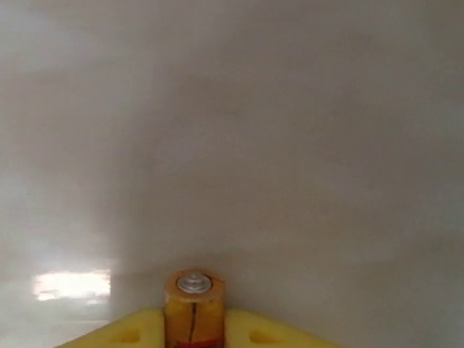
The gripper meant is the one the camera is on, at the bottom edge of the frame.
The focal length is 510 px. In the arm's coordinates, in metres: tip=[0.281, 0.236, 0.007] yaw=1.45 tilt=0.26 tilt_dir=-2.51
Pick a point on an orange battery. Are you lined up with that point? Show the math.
Orange battery: pixel (194, 326)
Spot straight below the gripper: (197, 336)
Gap right in the image: about 0.001 m
Gap up in the image: about 0.008 m
Image right, in the arm's axes = (cos(yaw), sin(yaw)) = (cos(1.45), sin(1.45)) = (0.121, 0.993)
Image up, in the arm's axes = (-sin(yaw), cos(yaw)) = (-0.993, 0.121)
Move = gap right * image right + gap up * image up = 0.001 * (0.121, 0.993) + 0.008 * (-0.993, 0.121) = (-0.008, 0.002) m
New position = tip + move = (0.281, 0.236) + (-0.008, 0.002) = (0.273, 0.238) m
Length of the move = sqrt((-0.008)^2 + 0.002^2) = 0.008 m
Lined up (within 0.02 m)? 0.008 < 0.02, so yes
